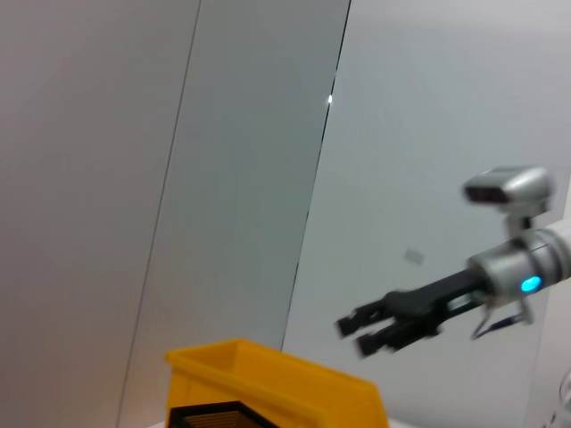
Prompt: Pixel (260, 192) and pixel (401, 69): which of them is farther from the lens?
Response: Pixel (401, 69)

Prompt: Measure pixel (405, 390) to pixel (260, 192), straight line. [m]
Response: 0.405 m

Prompt: whats closer to the camera pixel (106, 32) or pixel (201, 125)
Response: Pixel (106, 32)

Prompt: camera to pixel (201, 126) distance pls
[m]
Response: 0.644 m

Prompt: I want to know how far pixel (405, 390) is from the camera. [m]
Response: 0.888 m

Prompt: I'd like to know the distance between pixel (106, 32) and pixel (130, 78). [m]
Response: 0.050 m

